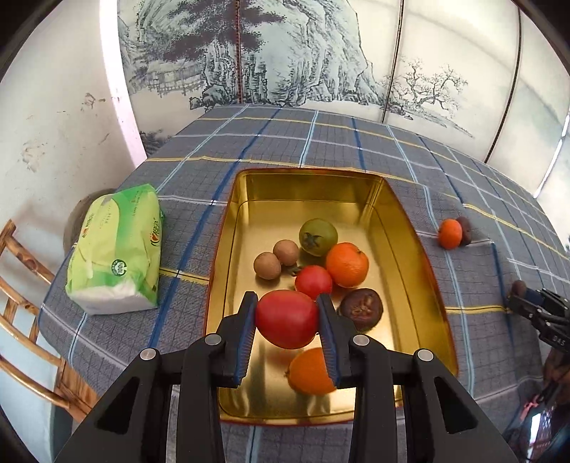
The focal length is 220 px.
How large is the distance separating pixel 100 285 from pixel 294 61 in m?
0.729

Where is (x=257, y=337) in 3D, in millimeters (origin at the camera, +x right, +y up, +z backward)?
(-23, -79, -167)

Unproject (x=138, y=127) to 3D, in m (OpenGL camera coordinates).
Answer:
(-0.637, 0.493, -0.695)

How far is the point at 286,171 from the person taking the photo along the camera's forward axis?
0.240 m

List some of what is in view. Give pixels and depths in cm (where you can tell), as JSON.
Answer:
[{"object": "green fruit", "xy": [317, 236], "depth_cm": 19.9}, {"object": "red fruit", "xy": [286, 317], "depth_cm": 9.9}, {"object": "wooden chair", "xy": [21, 306]}, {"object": "dark brown fruit", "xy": [361, 309], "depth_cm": 16.3}, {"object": "gold-lined tin", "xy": [402, 221], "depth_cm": 20.3}, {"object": "green tissue pack", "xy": [116, 245], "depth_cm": 15.2}]

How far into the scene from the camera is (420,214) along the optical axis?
0.905ft

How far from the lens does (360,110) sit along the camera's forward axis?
24.23 inches

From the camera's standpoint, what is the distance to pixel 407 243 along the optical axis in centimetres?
19.5

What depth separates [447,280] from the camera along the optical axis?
0.206 meters

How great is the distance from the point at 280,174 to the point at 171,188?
17.4 centimetres

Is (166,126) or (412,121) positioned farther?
(166,126)

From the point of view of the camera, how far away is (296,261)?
0.668 ft

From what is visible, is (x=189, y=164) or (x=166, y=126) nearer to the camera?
(x=189, y=164)

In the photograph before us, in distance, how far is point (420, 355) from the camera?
61 millimetres

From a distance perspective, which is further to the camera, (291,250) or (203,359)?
(291,250)

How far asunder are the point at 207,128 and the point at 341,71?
45.6 centimetres

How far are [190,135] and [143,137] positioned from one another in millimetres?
564

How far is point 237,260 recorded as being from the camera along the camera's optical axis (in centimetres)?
21.5
